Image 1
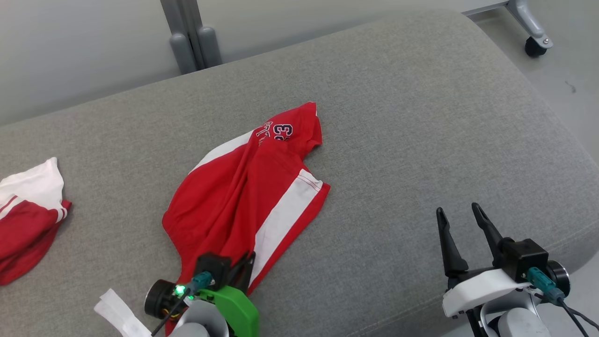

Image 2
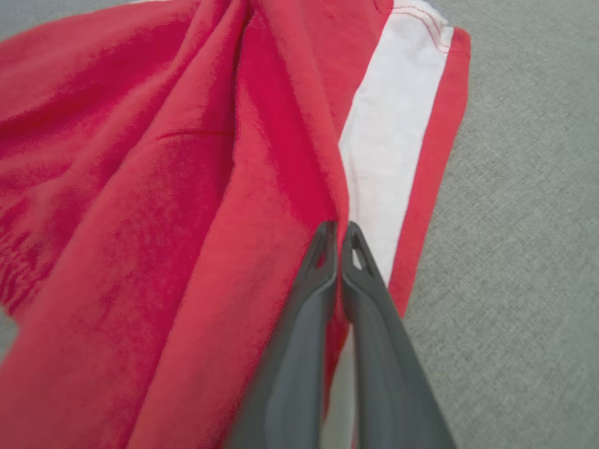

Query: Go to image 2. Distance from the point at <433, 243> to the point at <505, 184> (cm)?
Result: Approx. 5.2cm.
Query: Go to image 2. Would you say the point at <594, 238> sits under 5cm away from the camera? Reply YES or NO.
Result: NO.
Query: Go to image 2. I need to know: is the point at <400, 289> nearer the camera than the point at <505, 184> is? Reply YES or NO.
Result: YES.
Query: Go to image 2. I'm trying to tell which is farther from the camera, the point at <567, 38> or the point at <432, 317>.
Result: The point at <567, 38>.
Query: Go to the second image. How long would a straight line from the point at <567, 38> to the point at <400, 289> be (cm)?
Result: Approx. 25.1cm.
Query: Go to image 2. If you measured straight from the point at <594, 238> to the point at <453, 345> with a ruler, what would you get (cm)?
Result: Approx. 9.5cm.
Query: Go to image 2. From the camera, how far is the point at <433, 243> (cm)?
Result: Approx. 12.3cm.
